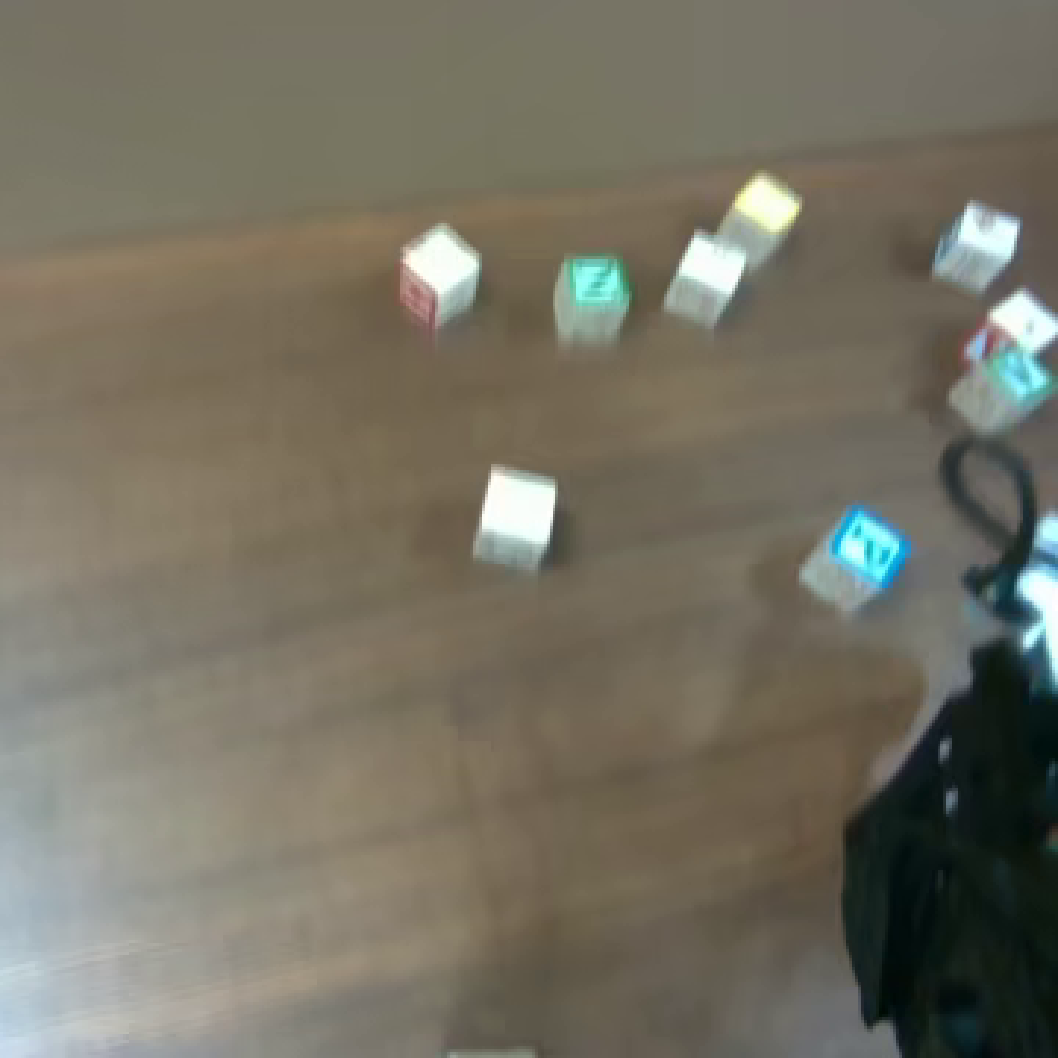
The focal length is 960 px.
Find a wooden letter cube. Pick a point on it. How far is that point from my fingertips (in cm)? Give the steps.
Where the fingertips would meet: at (403, 869), depth ≈ 9.5 cm
Wooden letter cube: at (442, 265), depth ≈ 47.4 cm
Ahead = object depth - fingertip depth = 47.4 - 9.5 = 37.9 cm
Right of the fingertips ≈ 1.5 cm
Down from the fingertips ≈ -16.6 cm
Straight-line distance = √(ahead² + right² + down²) = √(37.9² + 1.5² + (-16.6)²) = 41.4 cm
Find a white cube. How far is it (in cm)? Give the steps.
Pixel: (709, 274)
Opposite edges: (689, 319), (722, 243)
Size in the image = √((722 - 689)² + (319 - 243)²) = 83 px
True size ≈ 4.1 cm
Depth = focal length × true size / size in the image = 960 × 4.1 / 83 = 47.4 cm
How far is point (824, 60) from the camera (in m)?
0.520
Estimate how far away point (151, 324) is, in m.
0.482
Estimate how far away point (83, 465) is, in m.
0.445
